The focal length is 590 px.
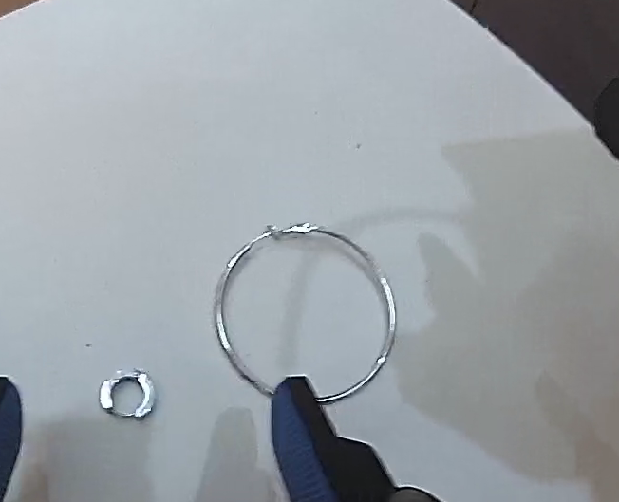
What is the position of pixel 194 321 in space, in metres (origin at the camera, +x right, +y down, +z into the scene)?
(-0.031, 0.019, 0.155)

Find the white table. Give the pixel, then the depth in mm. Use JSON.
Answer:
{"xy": [43, 166], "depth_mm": 165}

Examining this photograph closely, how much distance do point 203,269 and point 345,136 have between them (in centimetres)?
7.1

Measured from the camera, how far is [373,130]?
0.203m

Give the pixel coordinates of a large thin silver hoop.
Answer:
[306,313]

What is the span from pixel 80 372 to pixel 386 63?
0.528 feet

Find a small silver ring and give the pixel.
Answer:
(128, 398)

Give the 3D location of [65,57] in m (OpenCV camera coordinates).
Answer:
(-0.085, -0.070, 0.188)

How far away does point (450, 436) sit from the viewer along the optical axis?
15.8cm

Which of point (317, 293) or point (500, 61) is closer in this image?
point (317, 293)

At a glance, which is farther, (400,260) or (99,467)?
(400,260)

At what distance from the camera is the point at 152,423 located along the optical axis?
0.139 meters

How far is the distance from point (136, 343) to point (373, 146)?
4.11 inches

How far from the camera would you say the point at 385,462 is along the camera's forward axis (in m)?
0.150

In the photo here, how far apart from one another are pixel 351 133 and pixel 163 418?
0.373ft

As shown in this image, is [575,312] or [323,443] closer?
[323,443]

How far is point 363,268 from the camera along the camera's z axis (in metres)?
0.176

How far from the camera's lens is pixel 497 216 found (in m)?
0.198

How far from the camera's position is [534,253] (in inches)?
7.68

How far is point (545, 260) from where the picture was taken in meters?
0.195
